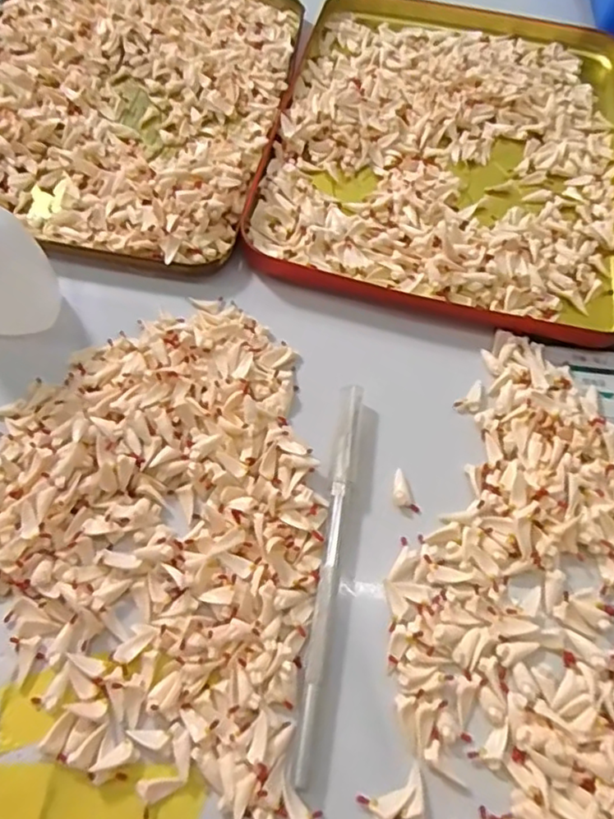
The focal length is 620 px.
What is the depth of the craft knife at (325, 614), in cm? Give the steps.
Edges: (353, 386), (297, 790)
Actual size across the view ≈ 15.8 cm
Apparent size = √((353 − 297)² + (790 − 386)²) = 408 px
Distance = focal length × actual size ÷ apparent size = 620 × 15.8 ÷ 408 = 24.0 cm
